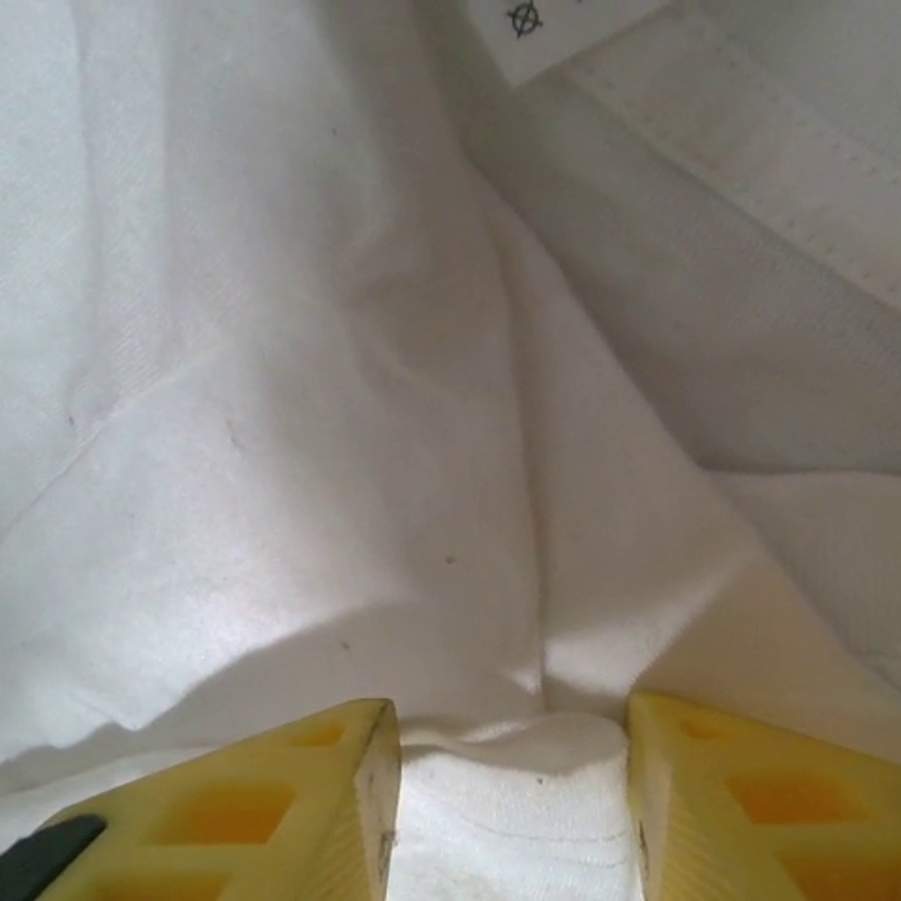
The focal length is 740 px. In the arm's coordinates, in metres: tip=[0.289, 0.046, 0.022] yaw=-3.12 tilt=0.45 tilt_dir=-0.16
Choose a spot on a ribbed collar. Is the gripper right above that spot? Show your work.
Ribbed collar: pixel (836, 169)
Where the gripper would land: (512, 729)
Offset right in the picture ≈ 0.029 m
Offset up in the picture ≈ 0.066 m
Picture right, in the arm's axes = (cos(yaw), sin(yaw)) = (cos(-3.12), sin(-3.12)) = (-1.000, -0.022)
Picture up, in the arm's axes = (-sin(yaw), cos(yaw)) = (0.022, -1.000)
Move = offset right * picture right + offset up * picture up = 0.029 * (-1.000, -0.022) + 0.066 * (0.022, -1.000) = (-0.028, -0.067) m
Target = tip + move = (0.289, 0.046) + (-0.028, -0.067) = (0.261, -0.021) m
Length of the move = sqrt((-0.028)^2 + (-0.067)^2) = 0.073 m
Lined up (within 0.02 m)? 0.073 >= 0.02, so no
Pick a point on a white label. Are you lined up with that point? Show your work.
White label: pixel (564, 29)
Where the gripper would land: (512, 729)
Offset right in the picture ≈ 0.003 m
Offset up in the picture ≈ 0.080 m
Picture right, in the arm's axes = (cos(yaw), sin(yaw)) = (cos(-3.12), sin(-3.12)) = (-1.000, -0.022)
Picture up, in the arm's axes = (-sin(yaw), cos(yaw)) = (0.022, -1.000)
Move = offset right * picture right + offset up * picture up = 0.003 * (-1.000, -0.022) + 0.080 * (0.022, -1.000) = (-0.001, -0.080) m
Target = tip + move = (0.289, 0.046) + (-0.001, -0.080) = (0.288, -0.034) m
Length of the move = sqrt((-0.001)^2 + (-0.080)^2) = 0.080 m
Lined up (within 0.02 m)? 0.080 >= 0.02, so no
